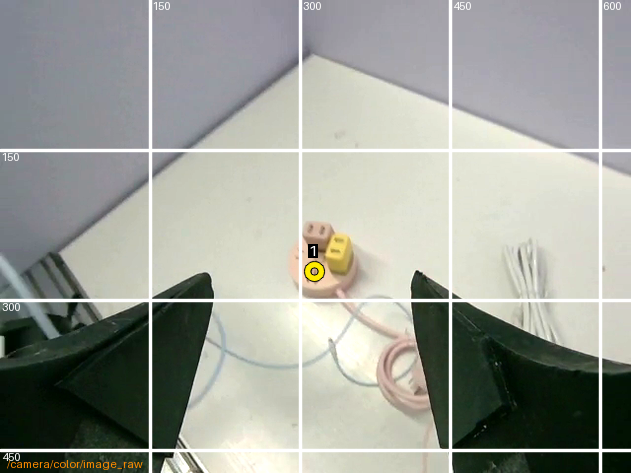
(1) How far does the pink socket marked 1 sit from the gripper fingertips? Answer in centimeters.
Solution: Approximately 41.3 centimeters.
